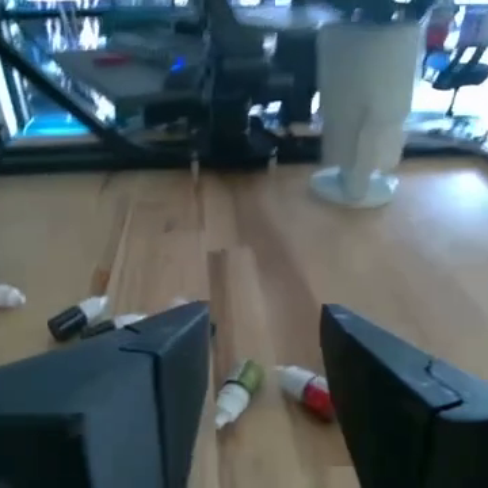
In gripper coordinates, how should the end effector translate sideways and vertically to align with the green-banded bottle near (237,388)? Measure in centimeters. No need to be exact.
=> 1 centimeter to the left and 12 centimeters down.
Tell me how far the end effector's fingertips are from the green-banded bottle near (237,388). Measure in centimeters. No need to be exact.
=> Approx. 17 centimeters.
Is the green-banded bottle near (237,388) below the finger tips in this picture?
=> Yes.
